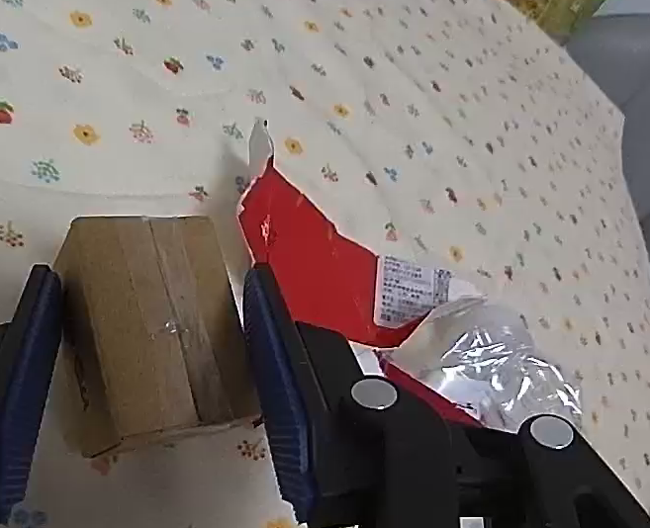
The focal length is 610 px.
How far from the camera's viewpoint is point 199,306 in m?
0.125

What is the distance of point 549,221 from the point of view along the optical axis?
345 mm

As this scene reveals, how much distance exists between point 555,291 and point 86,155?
24.5cm

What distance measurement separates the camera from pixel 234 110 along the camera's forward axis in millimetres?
212

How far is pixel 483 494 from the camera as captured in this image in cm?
8.1

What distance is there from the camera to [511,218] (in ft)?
1.025

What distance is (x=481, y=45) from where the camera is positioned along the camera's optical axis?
42.5 centimetres

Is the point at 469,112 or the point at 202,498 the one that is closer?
the point at 202,498

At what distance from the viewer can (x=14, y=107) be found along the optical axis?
0.498 ft

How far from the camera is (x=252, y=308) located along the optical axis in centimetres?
11.3

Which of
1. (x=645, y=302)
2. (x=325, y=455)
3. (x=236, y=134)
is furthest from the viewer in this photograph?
(x=645, y=302)

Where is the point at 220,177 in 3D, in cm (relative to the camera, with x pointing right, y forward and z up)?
(-3.4, 19.2, 2.8)

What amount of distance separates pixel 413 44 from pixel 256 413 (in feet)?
0.929

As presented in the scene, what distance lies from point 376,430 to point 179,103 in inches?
5.85

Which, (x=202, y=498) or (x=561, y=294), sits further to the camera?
(x=561, y=294)

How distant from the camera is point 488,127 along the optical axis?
13.79 inches

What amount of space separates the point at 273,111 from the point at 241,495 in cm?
14.0

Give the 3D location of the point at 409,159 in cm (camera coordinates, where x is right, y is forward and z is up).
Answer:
(3.9, 27.3, 4.5)

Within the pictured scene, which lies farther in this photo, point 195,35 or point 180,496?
point 195,35

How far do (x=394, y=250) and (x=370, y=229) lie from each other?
0.043 feet

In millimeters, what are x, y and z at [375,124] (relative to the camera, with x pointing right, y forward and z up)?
(24, 269, 61)

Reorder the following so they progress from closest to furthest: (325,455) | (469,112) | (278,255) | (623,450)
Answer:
(325,455) → (278,255) → (623,450) → (469,112)

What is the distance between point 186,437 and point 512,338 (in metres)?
0.105
